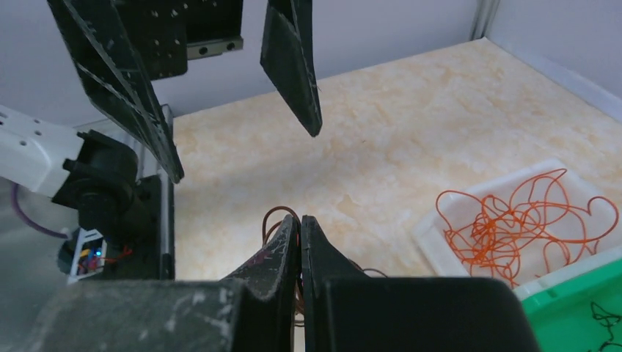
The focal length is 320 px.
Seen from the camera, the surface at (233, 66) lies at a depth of 640 mm.
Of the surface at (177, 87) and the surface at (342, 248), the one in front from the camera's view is the surface at (342, 248).
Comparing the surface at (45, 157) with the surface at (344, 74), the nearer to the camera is the surface at (45, 157).
